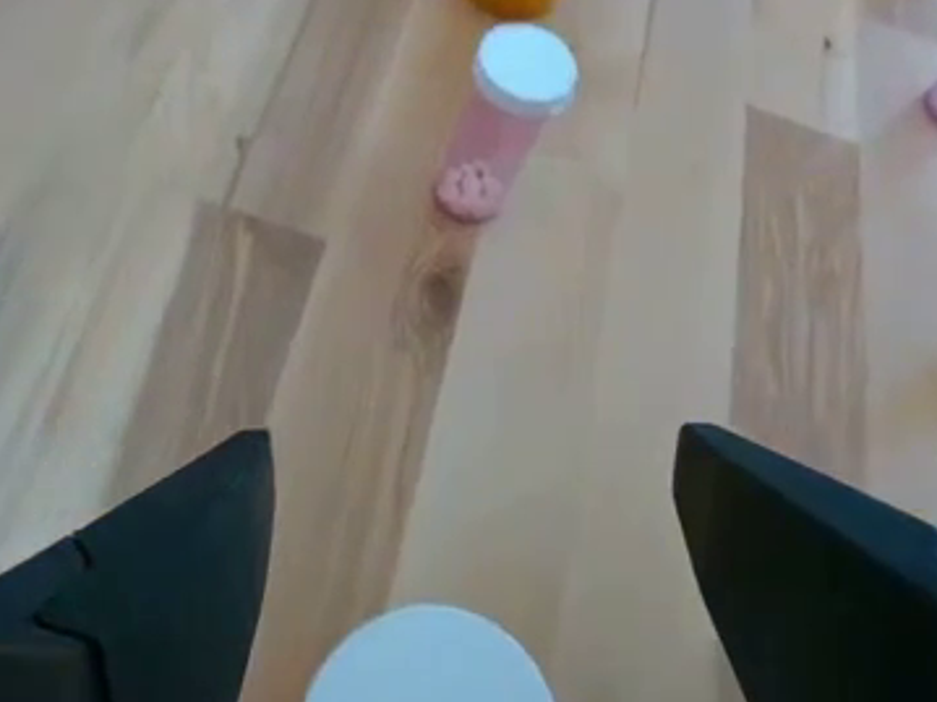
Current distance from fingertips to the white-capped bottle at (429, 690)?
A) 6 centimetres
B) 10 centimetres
A) 6 centimetres
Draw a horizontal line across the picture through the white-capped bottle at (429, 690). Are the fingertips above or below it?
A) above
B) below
A) above
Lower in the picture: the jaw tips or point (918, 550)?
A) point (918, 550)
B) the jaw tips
A) point (918, 550)
